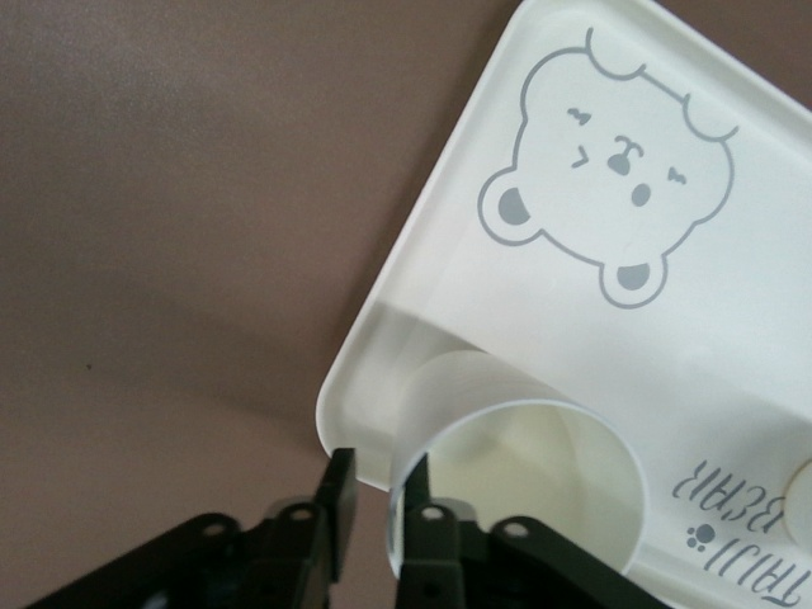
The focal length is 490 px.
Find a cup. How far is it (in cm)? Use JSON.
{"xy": [511, 447], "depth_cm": 21.6}
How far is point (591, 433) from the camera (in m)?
0.183
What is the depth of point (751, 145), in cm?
20.8
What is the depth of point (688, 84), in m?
0.198
